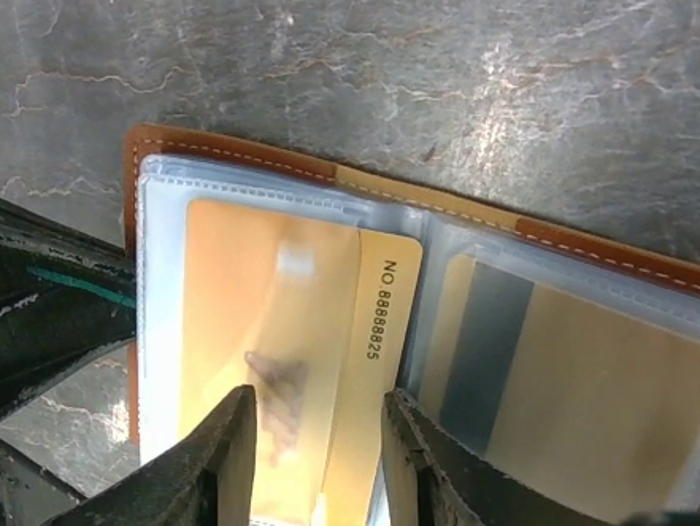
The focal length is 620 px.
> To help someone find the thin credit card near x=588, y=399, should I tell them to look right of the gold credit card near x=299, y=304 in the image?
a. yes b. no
a.
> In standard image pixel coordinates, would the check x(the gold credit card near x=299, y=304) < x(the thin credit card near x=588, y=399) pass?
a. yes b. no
a.
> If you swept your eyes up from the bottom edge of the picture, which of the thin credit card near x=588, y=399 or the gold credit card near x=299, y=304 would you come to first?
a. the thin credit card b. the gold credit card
a.
